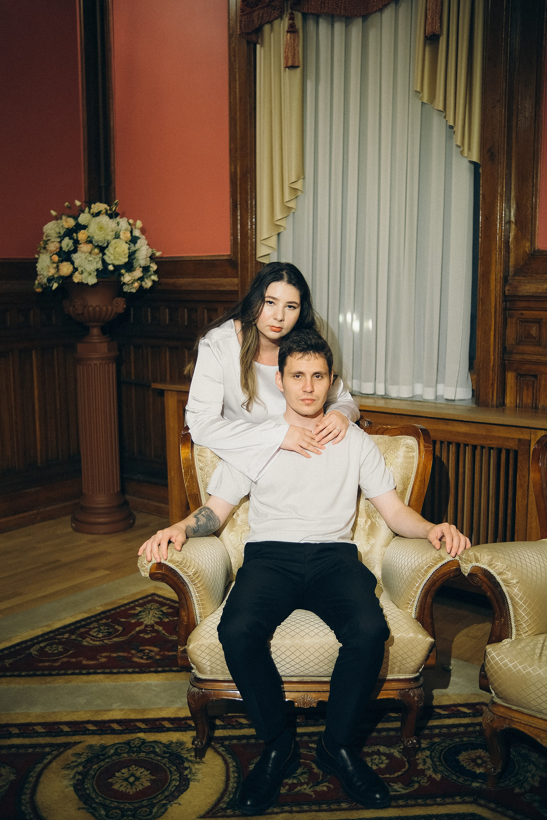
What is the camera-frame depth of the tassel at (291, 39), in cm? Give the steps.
Opposite edges: (292, 10), (291, 67)
Real size across the line of sight ≈ 28.8 cm
Size in the image = sqrt((292 - 291)^2 + (67 - 10)^2) = 57 px
Focal length ≈ 800 px
Depth = focal length * real size / size in the image = 800 * 28.8 / 57 = 404.2 cm
